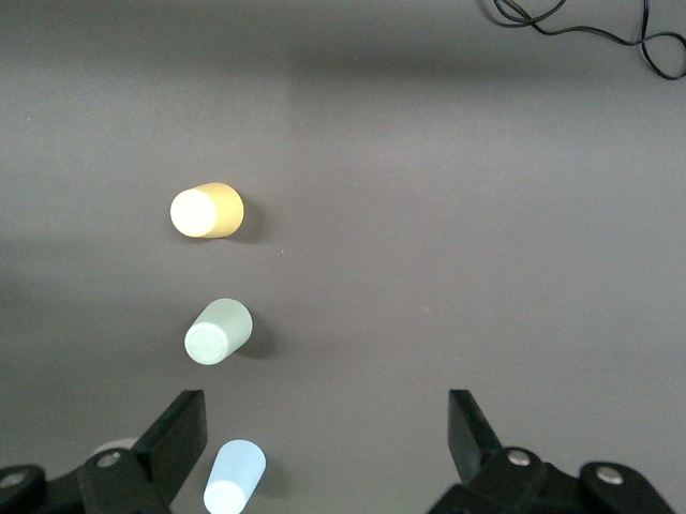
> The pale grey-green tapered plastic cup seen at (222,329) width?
Close to 0.06 metres.
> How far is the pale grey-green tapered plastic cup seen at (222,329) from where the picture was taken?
Around 0.52 metres.
